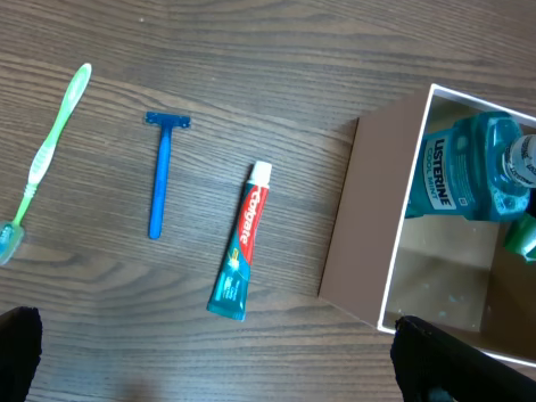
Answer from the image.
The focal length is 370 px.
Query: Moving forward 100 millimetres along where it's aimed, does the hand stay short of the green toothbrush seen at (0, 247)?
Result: Yes.
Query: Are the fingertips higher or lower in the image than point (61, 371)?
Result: The fingertips are higher in the image.
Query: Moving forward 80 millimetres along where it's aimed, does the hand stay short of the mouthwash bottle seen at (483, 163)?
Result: Yes.
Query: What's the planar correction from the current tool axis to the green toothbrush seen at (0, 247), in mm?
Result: Move 174 millimetres to the left and 95 millimetres down.
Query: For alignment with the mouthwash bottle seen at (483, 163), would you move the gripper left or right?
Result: From what I can see, right.
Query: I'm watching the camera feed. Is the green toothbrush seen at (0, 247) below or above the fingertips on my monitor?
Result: In the photo, the green toothbrush seen at (0, 247) is above the fingertips.
